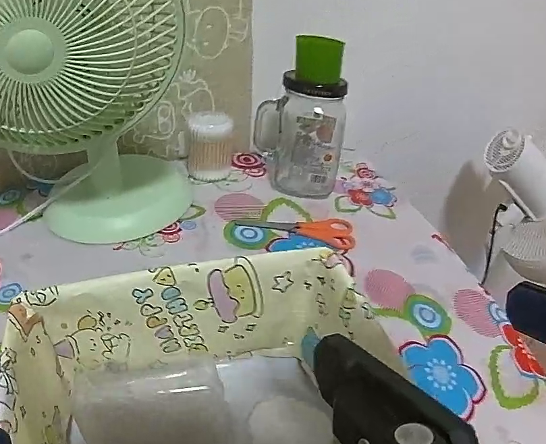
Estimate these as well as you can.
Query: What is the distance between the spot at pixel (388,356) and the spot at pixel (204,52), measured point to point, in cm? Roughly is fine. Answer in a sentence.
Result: It's about 44 centimetres.
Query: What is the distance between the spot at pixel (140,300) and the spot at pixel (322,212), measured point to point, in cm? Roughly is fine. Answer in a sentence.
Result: It's about 29 centimetres.
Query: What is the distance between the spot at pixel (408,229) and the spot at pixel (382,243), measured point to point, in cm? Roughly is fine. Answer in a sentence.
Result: It's about 5 centimetres.
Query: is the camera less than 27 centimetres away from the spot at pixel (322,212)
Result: No.
